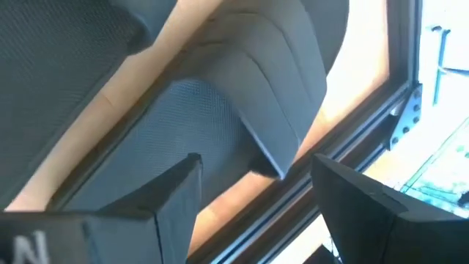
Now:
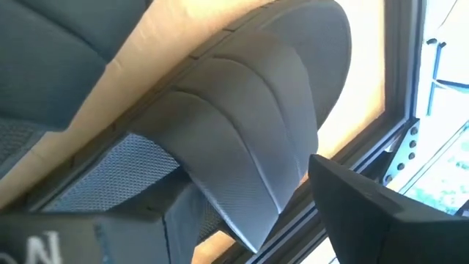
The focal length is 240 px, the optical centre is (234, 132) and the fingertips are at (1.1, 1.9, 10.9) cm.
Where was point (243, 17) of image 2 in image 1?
out of view
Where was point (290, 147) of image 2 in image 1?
[304, 89]
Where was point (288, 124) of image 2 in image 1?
[300, 69]
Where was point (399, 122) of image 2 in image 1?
[402, 85]
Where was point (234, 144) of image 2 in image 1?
[262, 83]
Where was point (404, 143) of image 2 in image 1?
[408, 107]
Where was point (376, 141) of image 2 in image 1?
[381, 104]
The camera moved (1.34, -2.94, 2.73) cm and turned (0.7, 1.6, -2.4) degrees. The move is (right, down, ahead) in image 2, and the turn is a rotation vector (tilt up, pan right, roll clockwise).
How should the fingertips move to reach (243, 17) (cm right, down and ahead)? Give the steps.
In image 1: out of view, so can't triangulate
Estimated depth ≈ 12.7 cm
Right of the camera = (x - centre x) × depth / focal length = (243 - 234) × 12.7 / 240 = 0.5 cm
Down from the camera = (y - centre y) × depth / focal length = (17 - 132) × 12.7 / 240 = -6.1 cm
Offset = (right, down, depth) - fingertips = (0.5, -6.1, 12.7) - (1.1, 1.9, 10.9) = (-0.6, -8.0, 1.8) cm
Between the fingers? no
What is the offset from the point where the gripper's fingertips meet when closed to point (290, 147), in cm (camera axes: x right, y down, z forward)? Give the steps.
In image 1: (304, 89)
Lens distortion: small
With the camera's turn undone = (304, 89) rotated by (-0.7, -1.6, 2.4) degrees = (298, 95)
Parallax in y = 95 - 147 = -52 px
Pixels from centre = 95 - 132 = -37 px
Depth = (focal length × move down - pixels from centre × move ahead) / parallax = (240 × (-2.94) - (-37) × 2.73) / (-52) = (-705.6 - (-101.01)) / (-52) = -604.59 / (-52) = 11.6 cm
Right of the camera = (x - centre x) × depth / focal length = (290 - 234) × 11.6 / 240 = 2.7 cm
Down from the camera = (y - centre y) × depth / focal length = (147 - 132) × 11.6 / 240 = 0.7 cm
Offset = (right, down, depth) - fingertips = (2.7, 0.7, 11.6) - (1.1, 1.9, 10.9) = (1.6, -1.2, 0.7) cm
Between the fingers? maybe
